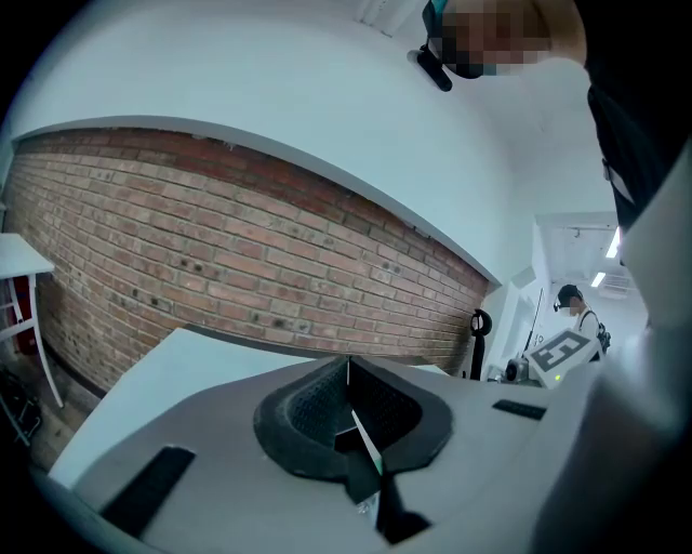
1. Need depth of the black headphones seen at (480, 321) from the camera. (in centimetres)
92.1 cm
